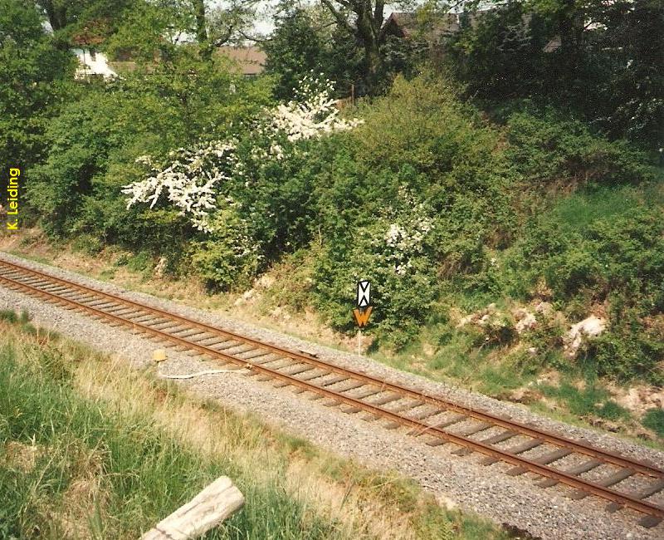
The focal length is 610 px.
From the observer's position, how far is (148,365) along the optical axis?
480 inches

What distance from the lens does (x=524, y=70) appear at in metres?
20.1

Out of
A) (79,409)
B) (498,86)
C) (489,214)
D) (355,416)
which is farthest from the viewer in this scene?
(498,86)

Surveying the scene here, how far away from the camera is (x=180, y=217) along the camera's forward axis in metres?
19.3

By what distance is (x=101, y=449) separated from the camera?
6.47m

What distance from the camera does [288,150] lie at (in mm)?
17281

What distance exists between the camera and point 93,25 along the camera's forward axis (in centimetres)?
3069

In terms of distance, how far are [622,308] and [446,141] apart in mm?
6406

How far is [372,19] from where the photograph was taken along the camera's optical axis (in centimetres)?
2441

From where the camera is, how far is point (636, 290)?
11867 millimetres

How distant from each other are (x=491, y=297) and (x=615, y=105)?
25.1 ft

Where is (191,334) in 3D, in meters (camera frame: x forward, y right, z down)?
(14.27, -3.29, 1.50)

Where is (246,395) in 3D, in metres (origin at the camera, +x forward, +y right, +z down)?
(11.04, -1.54, 2.27)

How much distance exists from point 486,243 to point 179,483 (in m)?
10.9

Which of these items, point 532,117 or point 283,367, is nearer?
point 283,367

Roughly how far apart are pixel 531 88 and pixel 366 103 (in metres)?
5.33

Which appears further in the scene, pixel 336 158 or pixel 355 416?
pixel 336 158

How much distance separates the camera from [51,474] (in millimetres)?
5781

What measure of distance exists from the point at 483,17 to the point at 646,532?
59.3 ft

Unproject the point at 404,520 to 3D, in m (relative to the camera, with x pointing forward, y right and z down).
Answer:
(7.52, 0.89, 3.08)

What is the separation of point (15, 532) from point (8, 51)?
2440cm

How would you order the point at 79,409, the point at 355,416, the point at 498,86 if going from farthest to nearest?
the point at 498,86 > the point at 355,416 > the point at 79,409

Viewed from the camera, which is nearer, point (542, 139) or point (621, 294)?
point (621, 294)
